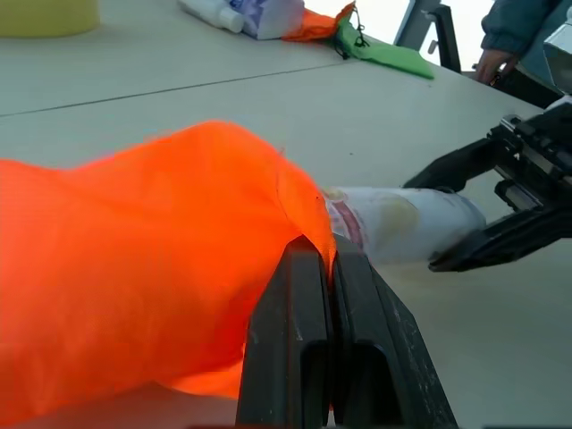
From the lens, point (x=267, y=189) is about 10.6 cm away.
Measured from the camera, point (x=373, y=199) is 16.2 cm away.
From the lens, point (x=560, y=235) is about 17.1 cm away.
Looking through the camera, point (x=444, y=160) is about 20.0 cm away.
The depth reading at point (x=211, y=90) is 34.4 cm.
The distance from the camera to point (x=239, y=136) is 11.5 cm.
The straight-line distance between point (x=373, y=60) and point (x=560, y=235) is 48.2 cm.
